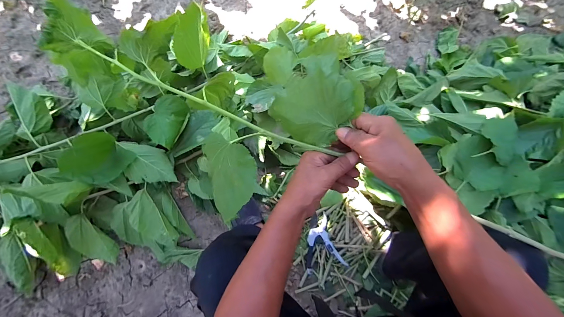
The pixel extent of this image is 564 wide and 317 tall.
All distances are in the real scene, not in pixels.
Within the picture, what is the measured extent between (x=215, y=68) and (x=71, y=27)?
0.440m

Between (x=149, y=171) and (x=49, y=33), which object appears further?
(x=149, y=171)

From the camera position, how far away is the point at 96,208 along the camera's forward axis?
2.799 ft

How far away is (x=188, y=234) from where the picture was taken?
83.1cm

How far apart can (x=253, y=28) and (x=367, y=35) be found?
0.525 metres

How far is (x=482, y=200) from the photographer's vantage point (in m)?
0.624

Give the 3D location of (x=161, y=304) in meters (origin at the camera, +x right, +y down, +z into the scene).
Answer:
(-0.399, 0.483, 0.805)

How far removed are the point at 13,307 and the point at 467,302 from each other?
3.972 ft

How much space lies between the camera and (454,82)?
0.859m

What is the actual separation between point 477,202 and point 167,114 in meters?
0.940

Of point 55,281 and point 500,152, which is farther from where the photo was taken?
point 55,281

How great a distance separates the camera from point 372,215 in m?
0.778

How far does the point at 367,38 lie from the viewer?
1097 mm

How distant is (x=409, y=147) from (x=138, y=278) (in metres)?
0.918

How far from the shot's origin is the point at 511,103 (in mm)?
692

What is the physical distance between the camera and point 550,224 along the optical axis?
0.600 meters

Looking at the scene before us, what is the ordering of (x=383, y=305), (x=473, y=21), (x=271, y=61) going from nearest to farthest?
(x=271, y=61), (x=383, y=305), (x=473, y=21)

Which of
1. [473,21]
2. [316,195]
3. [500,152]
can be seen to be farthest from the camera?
[473,21]

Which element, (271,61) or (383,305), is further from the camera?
(383,305)

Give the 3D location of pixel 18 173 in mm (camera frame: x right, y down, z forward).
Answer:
(-901, 52, 833)

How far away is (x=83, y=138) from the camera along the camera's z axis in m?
0.763

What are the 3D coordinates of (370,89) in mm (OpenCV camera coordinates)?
(340, -264, 936)

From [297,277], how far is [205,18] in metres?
1.016
